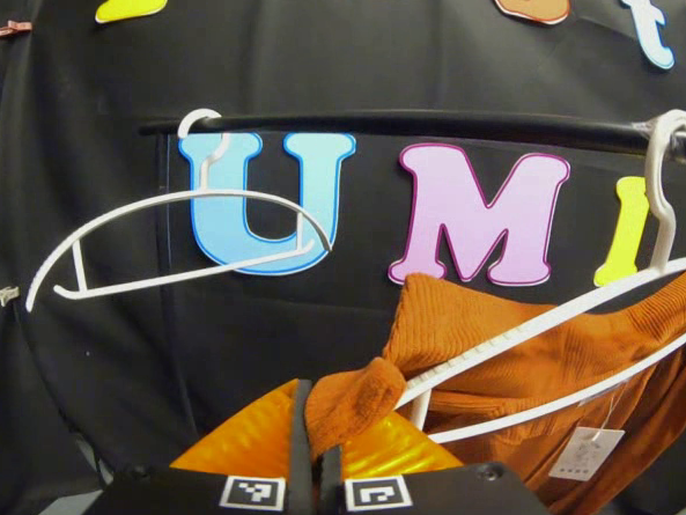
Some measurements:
Operator: Is the point at 566,28 more distant from the camera than 30cm? Answer yes or no.
Robot: Yes
Operator: Under 40cm from the camera, the point at 193,162? Answer yes or no.
Robot: No
Operator: Camera-to-point at 93,272 range (centimeters)? Number only.
Robot: 68.6
Operator: I'd like the distance from the camera to the point at 578,257. Answer in centimeters. Number only.
Robot: 70.1
Operator: Check whether the distance from the camera to the point at 563,4 exceeds 100cm. Answer yes or no.
Robot: No
